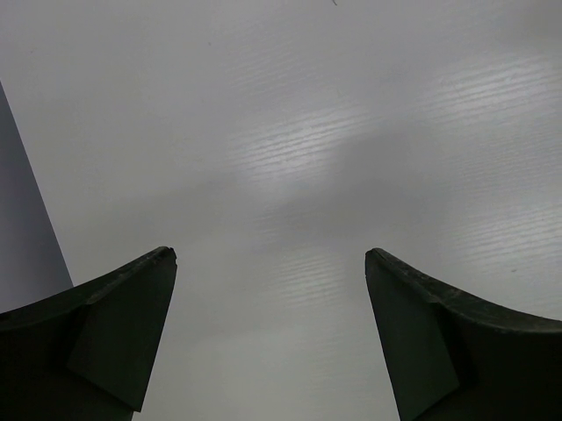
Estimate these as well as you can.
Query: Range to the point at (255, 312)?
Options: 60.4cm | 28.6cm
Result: 28.6cm
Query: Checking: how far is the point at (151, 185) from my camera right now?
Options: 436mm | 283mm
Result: 283mm
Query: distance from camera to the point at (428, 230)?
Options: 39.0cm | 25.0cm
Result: 25.0cm
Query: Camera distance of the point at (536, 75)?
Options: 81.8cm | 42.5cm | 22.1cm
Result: 22.1cm
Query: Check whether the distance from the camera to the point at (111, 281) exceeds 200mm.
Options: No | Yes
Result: No
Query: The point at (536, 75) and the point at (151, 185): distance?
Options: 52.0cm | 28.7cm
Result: 28.7cm
